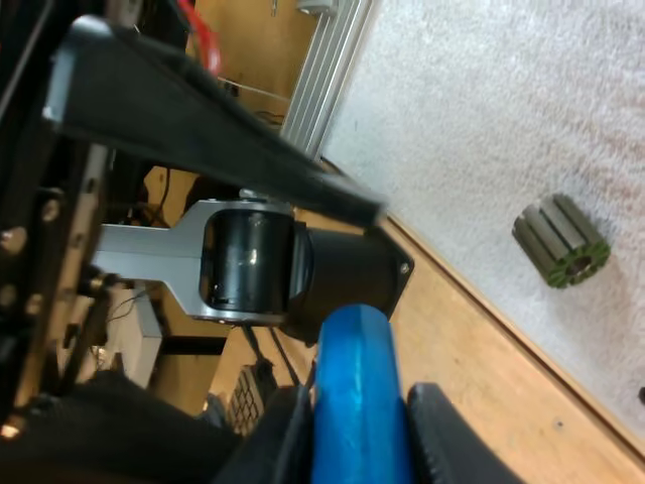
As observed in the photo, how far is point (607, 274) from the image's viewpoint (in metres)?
0.355

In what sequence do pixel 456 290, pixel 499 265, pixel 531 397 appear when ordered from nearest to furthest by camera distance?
pixel 531 397
pixel 499 265
pixel 456 290

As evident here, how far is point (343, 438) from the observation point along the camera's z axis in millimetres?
94

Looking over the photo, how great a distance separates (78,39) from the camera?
123 millimetres

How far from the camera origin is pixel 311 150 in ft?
2.128

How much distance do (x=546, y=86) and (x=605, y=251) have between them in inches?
4.92

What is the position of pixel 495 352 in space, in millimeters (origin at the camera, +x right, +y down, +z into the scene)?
(112, 68, 419)

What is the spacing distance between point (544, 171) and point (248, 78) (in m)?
2.320

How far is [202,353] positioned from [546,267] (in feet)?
3.164

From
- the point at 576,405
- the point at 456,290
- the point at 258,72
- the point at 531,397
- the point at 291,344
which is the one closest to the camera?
the point at 576,405

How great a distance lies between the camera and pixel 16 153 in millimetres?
136

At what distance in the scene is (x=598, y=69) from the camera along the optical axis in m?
0.375

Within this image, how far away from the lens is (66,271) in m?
0.159

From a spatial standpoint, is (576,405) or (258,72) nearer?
(576,405)

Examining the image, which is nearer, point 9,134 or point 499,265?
point 9,134

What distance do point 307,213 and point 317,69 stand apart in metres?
0.151

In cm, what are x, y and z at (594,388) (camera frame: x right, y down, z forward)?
(15.0, 7.8, 35.3)

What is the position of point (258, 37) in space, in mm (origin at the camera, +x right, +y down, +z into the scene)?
(-295, -879, 2527)

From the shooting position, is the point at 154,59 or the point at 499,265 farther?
the point at 499,265

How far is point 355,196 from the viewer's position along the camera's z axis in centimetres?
14.0

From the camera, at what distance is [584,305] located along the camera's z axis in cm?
36.5

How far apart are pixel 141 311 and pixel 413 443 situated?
1.180m

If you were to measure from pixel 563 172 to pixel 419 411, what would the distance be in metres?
0.330
